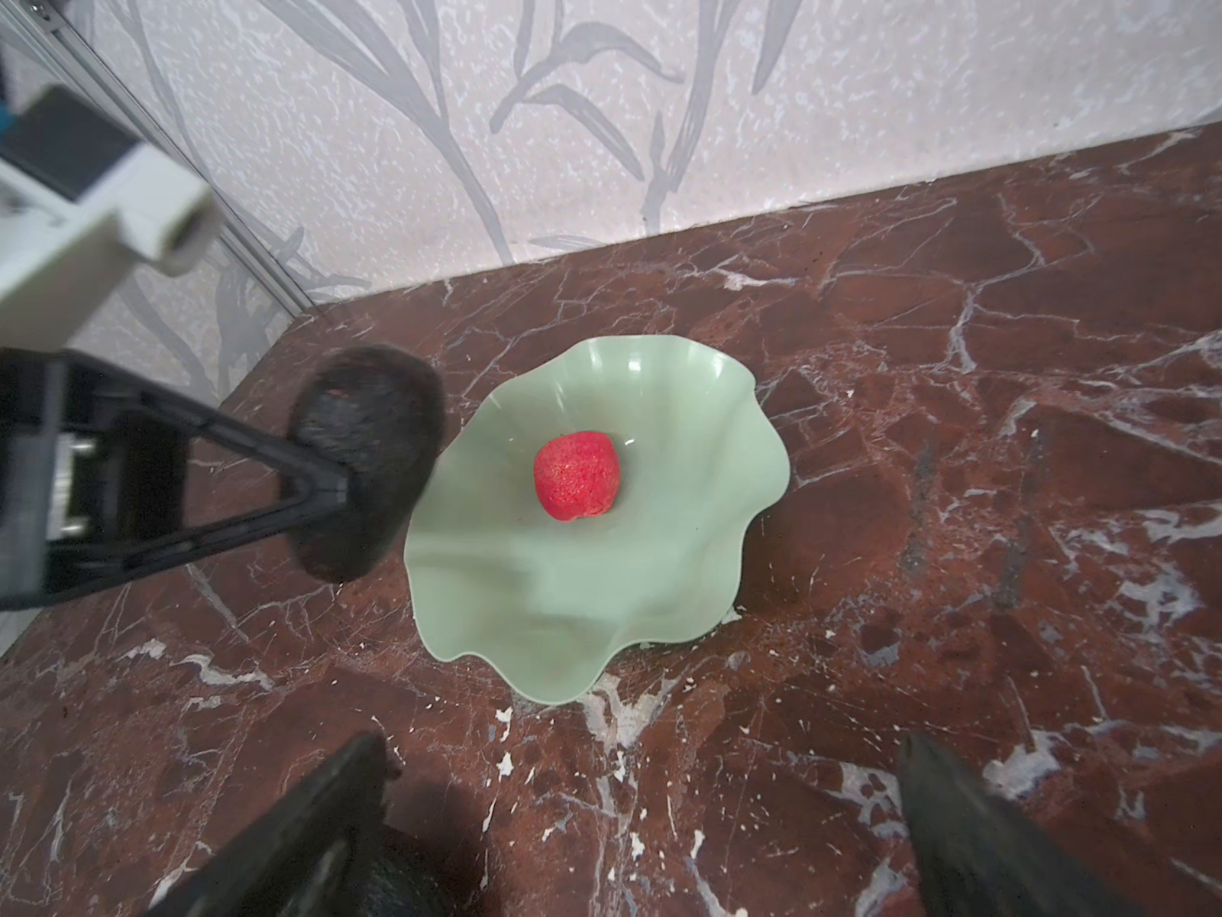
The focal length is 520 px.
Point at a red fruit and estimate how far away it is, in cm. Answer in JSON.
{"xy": [574, 469], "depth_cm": 32.0}
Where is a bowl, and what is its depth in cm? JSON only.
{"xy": [534, 594], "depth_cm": 32.7}
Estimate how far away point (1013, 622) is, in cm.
23.9
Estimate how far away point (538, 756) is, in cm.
27.5
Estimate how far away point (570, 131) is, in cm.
54.2
